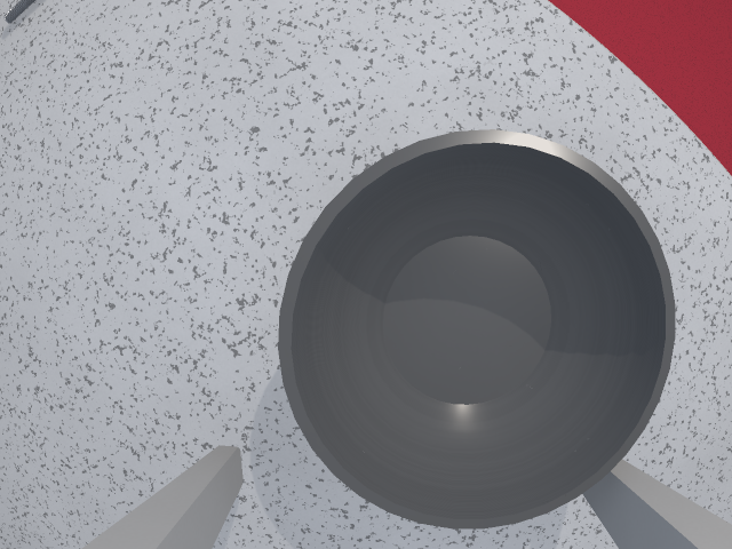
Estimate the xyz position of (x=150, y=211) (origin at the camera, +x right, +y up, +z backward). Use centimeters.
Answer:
(-6.8, 2.0, -13.7)

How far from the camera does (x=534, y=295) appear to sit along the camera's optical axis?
0.130 metres

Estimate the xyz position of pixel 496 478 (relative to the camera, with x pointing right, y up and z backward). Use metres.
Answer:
(0.035, -0.055, -0.115)

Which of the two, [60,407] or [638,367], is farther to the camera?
[60,407]

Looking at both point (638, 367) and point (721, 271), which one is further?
point (721, 271)

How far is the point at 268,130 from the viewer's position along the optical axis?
0.134 m

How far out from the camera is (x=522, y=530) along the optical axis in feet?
0.458

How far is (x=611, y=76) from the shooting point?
0.421ft

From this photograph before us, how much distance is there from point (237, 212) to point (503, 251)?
7.8 centimetres

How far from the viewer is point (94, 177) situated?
0.137 metres

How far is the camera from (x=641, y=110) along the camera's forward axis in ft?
0.422

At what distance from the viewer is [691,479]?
0.136 metres

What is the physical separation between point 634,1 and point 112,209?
4.427 ft

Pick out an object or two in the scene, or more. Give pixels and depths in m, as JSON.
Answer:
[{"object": "bowl", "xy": [476, 329], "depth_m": 0.132}]

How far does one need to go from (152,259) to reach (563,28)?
0.150 metres

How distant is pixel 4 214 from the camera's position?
14.0 centimetres

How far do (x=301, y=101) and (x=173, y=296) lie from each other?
71mm
